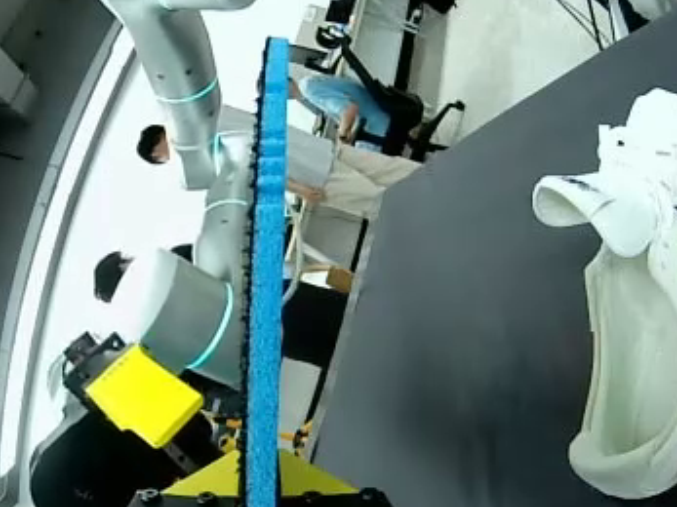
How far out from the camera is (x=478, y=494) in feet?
1.203

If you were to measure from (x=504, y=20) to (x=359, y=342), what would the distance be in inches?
93.34

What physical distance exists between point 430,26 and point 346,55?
1.891 m

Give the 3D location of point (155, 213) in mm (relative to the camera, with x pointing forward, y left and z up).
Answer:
(3044, 1443, 342)

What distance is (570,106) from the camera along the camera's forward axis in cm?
41.5

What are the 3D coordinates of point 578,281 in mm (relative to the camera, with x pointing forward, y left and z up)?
(352, -235, -21)

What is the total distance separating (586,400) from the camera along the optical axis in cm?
29.3

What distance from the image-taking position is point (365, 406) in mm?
730

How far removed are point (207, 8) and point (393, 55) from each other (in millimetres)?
3816

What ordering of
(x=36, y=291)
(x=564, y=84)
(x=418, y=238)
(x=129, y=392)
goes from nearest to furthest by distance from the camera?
(x=129, y=392)
(x=564, y=84)
(x=418, y=238)
(x=36, y=291)

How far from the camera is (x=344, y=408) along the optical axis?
32.39 inches

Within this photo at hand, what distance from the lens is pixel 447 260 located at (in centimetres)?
62.5

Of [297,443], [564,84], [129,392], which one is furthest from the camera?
[297,443]

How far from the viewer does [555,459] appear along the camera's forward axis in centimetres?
29.7

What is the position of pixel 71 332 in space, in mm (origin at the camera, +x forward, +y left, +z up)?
(2784, 2147, -614)

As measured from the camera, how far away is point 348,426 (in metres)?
0.776

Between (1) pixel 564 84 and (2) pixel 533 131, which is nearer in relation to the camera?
(1) pixel 564 84

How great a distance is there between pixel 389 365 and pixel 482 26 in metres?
2.683

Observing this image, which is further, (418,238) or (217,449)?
(418,238)

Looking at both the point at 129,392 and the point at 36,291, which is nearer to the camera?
the point at 129,392

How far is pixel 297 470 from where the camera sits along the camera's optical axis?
0.091m

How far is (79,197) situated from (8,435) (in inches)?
82.41

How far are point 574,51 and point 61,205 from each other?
341.7cm
